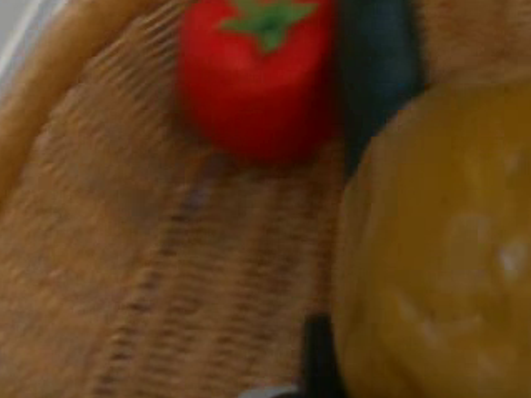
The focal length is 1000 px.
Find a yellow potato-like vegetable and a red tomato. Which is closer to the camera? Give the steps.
Yellow potato-like vegetable: at (503, 310), depth ≈ 13.8 cm
Red tomato: at (255, 74), depth ≈ 37.9 cm
Compare the depths: 13.8 < 37.9
Closer: yellow potato-like vegetable
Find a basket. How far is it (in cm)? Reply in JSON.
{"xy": [109, 277], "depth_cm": 39.9}
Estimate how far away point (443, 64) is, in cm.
44.3
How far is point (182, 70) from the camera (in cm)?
39.5
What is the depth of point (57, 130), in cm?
39.8
